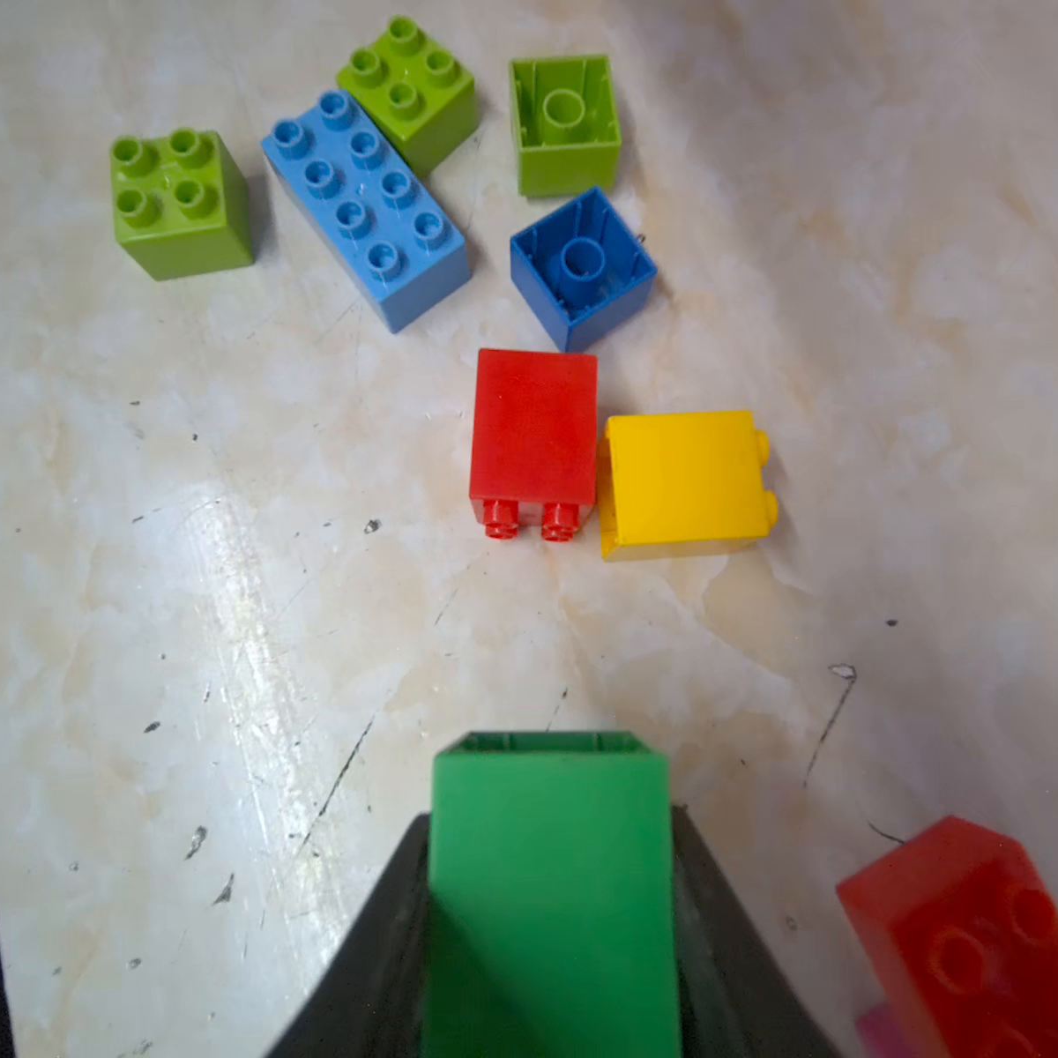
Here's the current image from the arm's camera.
Suppose something hits the blue brick at pixel (346, 178) on the side next to the dark green plastic brick at pixel (552, 972). Does the blue brick at pixel (346, 178) move left or right in the image? -> left
If the robot finishes with the dark green plastic brick at pixel (552, 972) and moves on to the blue brick at pixel (346, 178), is its sideways motion in the image to the left or right? -> left
If y grows downward from the top of the photo, does the blue brick at pixel (346, 178) have a bigger y than the dark green plastic brick at pixel (552, 972)? -> no
